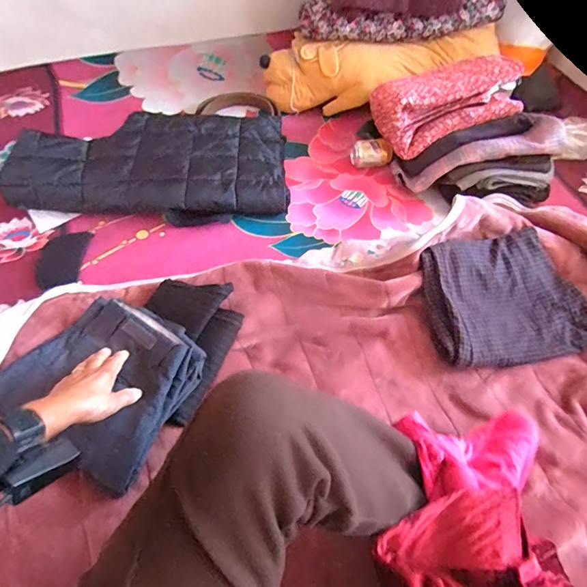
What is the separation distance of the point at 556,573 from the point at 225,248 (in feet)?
2.47

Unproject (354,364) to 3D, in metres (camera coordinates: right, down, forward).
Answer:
(0.106, 0.122, 0.694)

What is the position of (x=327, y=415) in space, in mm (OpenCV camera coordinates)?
(36, 127, 418)

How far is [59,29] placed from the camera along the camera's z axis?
1.20 metres

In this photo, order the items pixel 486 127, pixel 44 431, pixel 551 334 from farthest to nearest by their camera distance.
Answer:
pixel 486 127, pixel 551 334, pixel 44 431

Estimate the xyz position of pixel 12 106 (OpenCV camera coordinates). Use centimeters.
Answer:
(-76.8, -51.2, 109.8)

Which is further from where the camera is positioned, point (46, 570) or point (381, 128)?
point (381, 128)

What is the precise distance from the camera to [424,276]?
0.75 m

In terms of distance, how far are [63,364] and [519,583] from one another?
68.0 centimetres

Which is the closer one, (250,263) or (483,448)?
(483,448)

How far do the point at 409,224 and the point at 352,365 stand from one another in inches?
16.30

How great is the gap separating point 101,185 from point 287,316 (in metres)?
0.52

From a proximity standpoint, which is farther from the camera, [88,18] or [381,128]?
[88,18]

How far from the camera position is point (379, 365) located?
2.295ft

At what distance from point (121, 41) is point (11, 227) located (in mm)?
802

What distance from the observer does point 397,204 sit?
38.22 inches

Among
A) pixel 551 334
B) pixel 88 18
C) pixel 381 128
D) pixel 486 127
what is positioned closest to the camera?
pixel 551 334

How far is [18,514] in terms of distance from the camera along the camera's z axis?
21.36 inches

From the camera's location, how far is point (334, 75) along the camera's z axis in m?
1.06

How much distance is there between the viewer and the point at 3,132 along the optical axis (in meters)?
1.07

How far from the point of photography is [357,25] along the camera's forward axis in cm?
102.5

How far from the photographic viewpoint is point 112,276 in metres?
0.84

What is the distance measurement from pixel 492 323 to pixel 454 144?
448 mm
